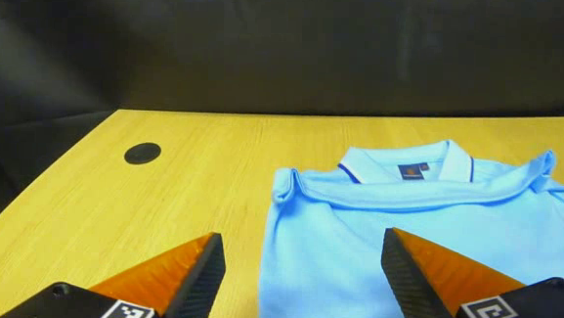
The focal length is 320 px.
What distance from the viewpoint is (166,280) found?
109 millimetres

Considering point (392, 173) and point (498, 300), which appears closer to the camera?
point (498, 300)

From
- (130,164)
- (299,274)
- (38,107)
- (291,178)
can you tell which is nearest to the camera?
(299,274)

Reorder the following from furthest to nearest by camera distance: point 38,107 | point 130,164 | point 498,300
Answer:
point 38,107 → point 130,164 → point 498,300

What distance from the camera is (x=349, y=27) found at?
0.366 meters

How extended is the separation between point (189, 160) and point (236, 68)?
0.165 meters

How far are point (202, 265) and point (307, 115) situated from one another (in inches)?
14.95

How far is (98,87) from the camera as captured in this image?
18.69 inches

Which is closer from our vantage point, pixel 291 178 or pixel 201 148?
pixel 291 178

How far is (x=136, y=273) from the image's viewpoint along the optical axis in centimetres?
11.0

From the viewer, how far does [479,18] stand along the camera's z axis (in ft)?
1.069

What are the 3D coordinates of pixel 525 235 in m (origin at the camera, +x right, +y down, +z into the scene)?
(0.225, 0.095, 0.224)

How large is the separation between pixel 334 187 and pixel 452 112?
0.260 metres

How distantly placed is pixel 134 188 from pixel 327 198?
220 mm

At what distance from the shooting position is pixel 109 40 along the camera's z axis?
40.9cm

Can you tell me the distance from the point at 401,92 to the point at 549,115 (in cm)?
32.4

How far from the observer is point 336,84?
1.404 feet

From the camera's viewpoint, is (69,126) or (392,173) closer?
(392,173)

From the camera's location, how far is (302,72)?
0.421 metres

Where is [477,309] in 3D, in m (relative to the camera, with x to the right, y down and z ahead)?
(0.056, 0.055, 0.070)

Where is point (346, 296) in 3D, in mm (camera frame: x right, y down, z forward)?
(46, 122, 215)

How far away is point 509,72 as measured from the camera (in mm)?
374

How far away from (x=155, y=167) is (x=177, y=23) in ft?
0.744
